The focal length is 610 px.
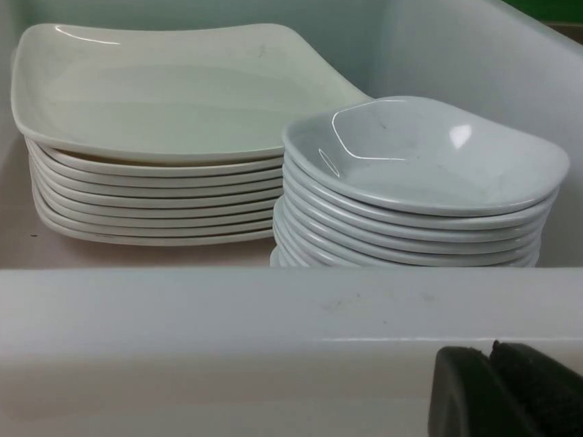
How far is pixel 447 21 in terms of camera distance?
482mm

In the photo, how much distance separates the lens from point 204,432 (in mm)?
147

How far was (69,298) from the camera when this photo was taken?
0.138m

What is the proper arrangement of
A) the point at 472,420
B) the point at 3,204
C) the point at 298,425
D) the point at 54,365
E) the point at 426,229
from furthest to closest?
the point at 3,204, the point at 426,229, the point at 298,425, the point at 54,365, the point at 472,420

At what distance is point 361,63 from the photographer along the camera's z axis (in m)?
0.615

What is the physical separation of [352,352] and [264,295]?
0.081ft

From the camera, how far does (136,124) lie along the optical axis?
0.418 meters

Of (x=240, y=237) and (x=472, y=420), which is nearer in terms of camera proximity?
(x=472, y=420)

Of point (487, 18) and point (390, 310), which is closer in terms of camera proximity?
point (390, 310)

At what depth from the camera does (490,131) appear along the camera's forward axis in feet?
1.102

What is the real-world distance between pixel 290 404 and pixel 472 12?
1.255 feet

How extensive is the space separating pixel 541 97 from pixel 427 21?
18.4cm

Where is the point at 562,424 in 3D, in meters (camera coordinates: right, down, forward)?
(0.041, 0.031, 0.095)

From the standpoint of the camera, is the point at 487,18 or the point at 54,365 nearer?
the point at 54,365

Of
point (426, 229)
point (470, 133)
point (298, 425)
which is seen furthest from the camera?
point (470, 133)

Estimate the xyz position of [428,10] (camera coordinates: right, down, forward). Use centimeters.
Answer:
(11.2, -17.1, 51.9)

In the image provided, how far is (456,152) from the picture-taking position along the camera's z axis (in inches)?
13.41

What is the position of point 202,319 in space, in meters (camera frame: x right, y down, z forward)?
(-0.020, 0.023, 0.139)

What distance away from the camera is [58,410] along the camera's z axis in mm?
136

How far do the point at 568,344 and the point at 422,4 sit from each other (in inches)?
17.08

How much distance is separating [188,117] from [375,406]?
0.329 metres

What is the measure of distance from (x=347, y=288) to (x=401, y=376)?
24 mm

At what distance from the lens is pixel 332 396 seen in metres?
0.144
